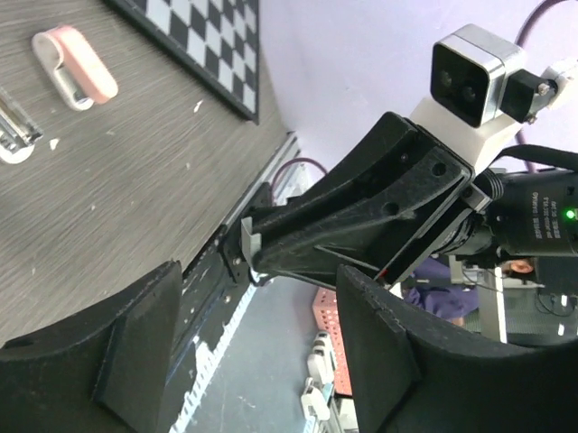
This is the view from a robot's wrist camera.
How much distance separates the camera from the spot at (253, 133)? Roughly is fine. Say it as you would aloud.
sixty-six centimetres

How much distance separates the camera from the spot at (521, 359)? Roughly is fine. Say it as you would aloud.
five centimetres

How much distance separates the camera from the spot at (341, 115)? Roughly is fine. Say it as you would aloud.
eighty centimetres

How much distance separates the camera from the spot at (423, 216)? Roughly is fine. Say it as you would aloud.
twenty-two centimetres

